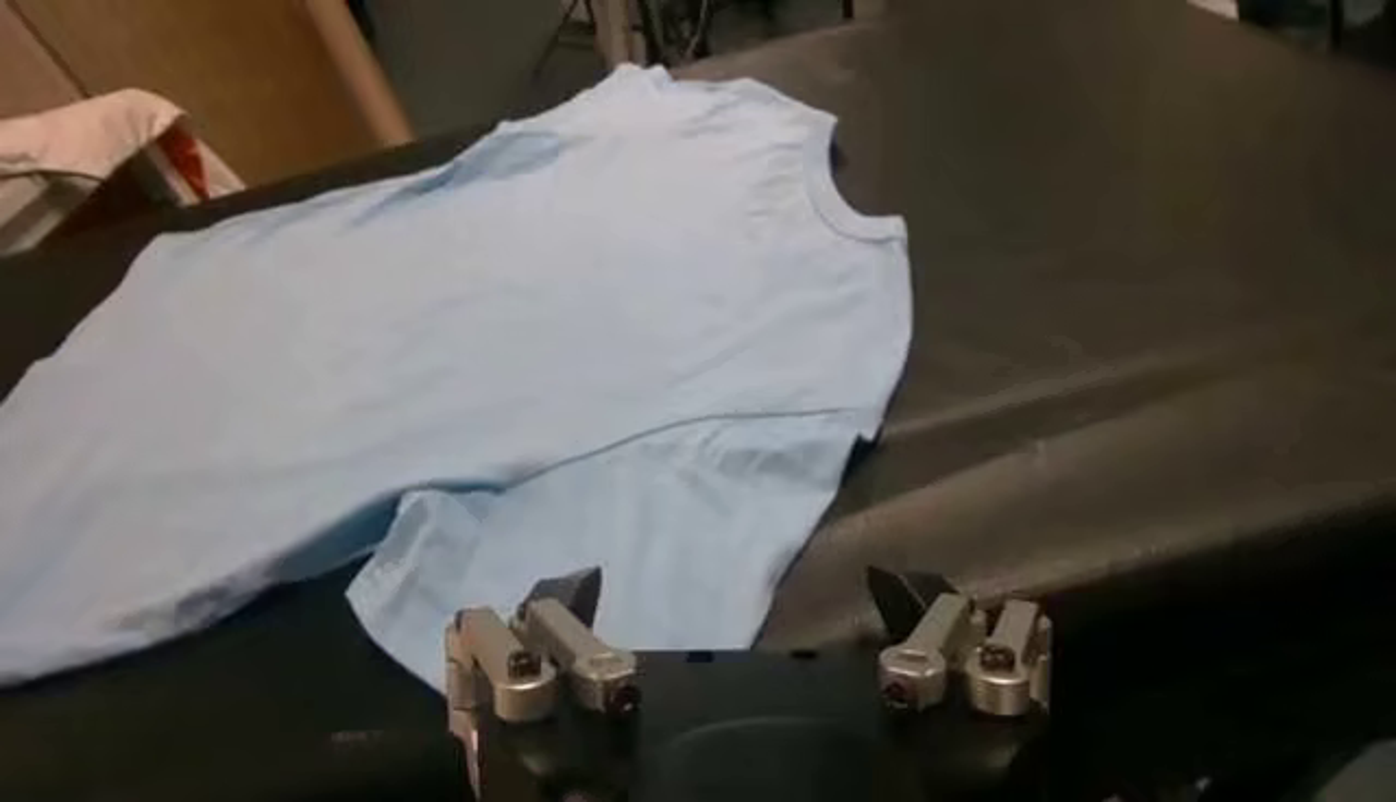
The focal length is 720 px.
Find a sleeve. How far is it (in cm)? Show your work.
Pixel: (635, 524)
Endpoints: (356, 578), (817, 522)
Size in pixels = √((817 - 356)² + (578 - 522)²) = 464 px
True size ≈ 18.6 cm
Distance from the camera = focal length · true size / size in pixels = 720 · 18.6 / 464 = 28.9 cm
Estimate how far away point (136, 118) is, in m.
1.065
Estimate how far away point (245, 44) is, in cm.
167.7
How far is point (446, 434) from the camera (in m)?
0.354
